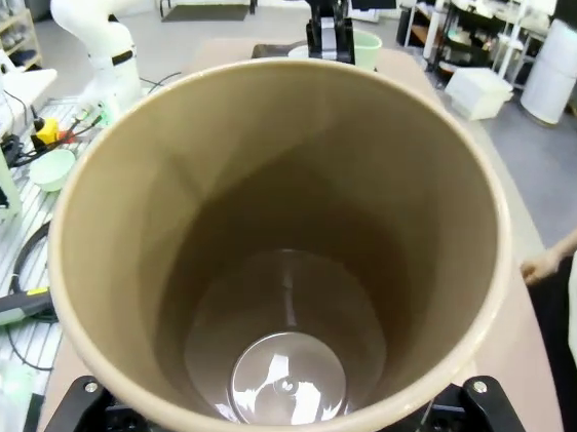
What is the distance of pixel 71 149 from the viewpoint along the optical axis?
809 millimetres

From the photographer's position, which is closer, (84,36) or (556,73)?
(84,36)

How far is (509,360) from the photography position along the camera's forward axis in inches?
14.37

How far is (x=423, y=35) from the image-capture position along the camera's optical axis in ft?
9.434

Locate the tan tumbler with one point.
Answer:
[286, 263]

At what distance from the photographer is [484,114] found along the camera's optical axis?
7.720ft

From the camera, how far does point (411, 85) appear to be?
800mm

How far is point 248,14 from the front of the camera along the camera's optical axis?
357.7 cm

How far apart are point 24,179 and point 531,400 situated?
104.6 centimetres

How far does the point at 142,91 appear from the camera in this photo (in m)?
0.923

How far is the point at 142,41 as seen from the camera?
9.981ft

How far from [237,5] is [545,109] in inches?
133.70

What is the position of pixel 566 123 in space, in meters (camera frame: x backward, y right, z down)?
(-2.604, 2.481, -0.829)

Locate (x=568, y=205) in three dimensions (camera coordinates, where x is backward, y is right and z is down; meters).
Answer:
(-1.861, 1.742, -0.069)

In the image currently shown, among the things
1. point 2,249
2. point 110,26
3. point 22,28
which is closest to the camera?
point 2,249

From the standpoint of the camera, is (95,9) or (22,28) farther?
(22,28)

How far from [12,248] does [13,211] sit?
95 millimetres

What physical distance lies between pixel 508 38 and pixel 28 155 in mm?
3150
